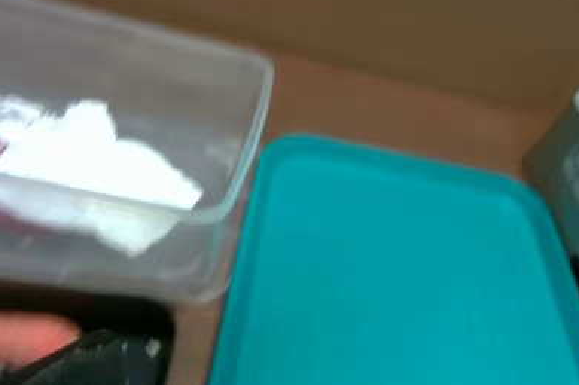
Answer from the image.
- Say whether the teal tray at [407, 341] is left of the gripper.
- No.
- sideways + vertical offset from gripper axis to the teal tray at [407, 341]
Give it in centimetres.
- 3.8 cm to the right, then 19.7 cm down.
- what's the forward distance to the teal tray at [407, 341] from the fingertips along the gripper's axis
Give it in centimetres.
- 21.0 cm.
